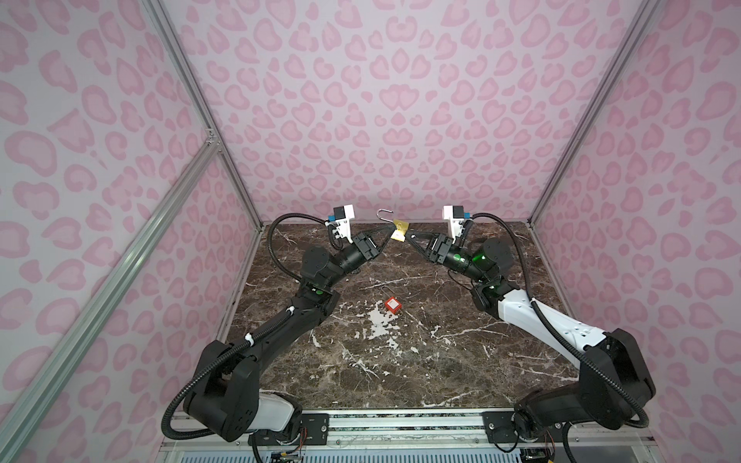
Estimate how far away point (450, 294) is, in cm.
101.0
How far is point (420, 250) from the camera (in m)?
0.638
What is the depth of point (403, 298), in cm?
99.7
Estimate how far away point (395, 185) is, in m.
1.127
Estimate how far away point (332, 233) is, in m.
0.651
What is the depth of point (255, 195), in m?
1.158
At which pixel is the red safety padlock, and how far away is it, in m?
(392, 304), 0.960 m
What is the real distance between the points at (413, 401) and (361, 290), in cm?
38.8
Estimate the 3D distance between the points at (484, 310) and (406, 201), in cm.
65.8
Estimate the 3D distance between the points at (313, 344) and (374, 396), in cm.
24.1
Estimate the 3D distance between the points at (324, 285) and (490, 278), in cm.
34.9
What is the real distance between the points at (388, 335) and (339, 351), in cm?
15.6
